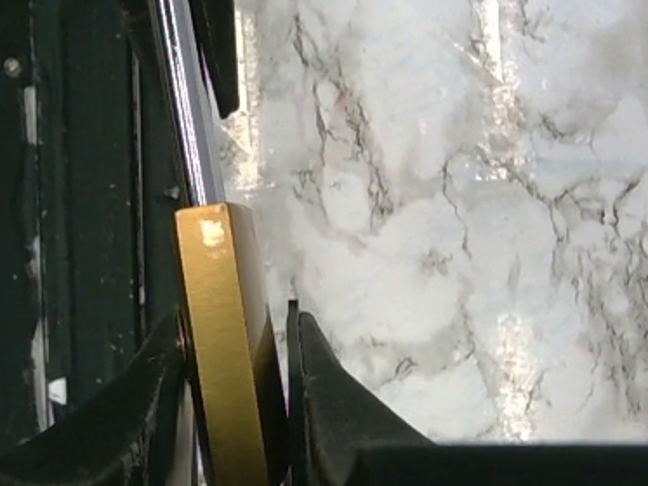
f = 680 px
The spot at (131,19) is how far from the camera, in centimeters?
13.2
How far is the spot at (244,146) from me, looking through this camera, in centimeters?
39.6
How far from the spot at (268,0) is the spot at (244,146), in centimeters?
8.5
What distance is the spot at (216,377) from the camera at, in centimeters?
10.4
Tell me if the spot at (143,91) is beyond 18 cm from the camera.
yes
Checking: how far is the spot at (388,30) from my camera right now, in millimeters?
383
